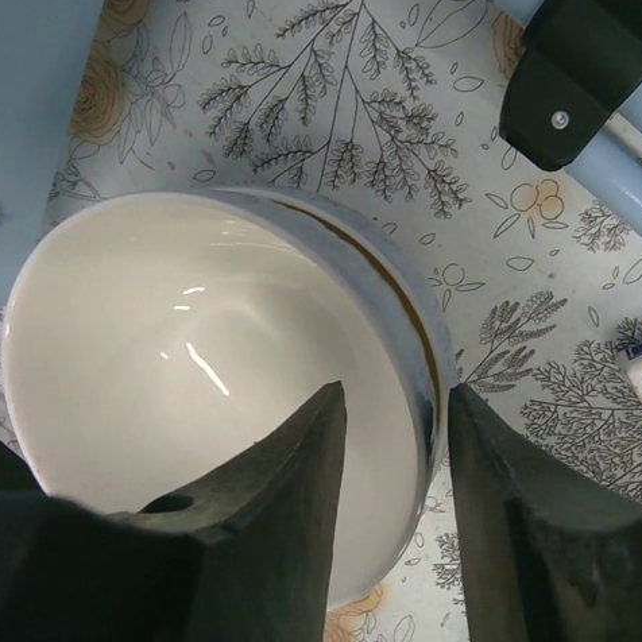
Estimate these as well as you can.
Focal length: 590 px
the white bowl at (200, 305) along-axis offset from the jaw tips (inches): 1.7
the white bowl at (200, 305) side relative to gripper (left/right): left
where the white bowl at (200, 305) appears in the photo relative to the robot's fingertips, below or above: above
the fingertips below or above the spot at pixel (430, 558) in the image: above
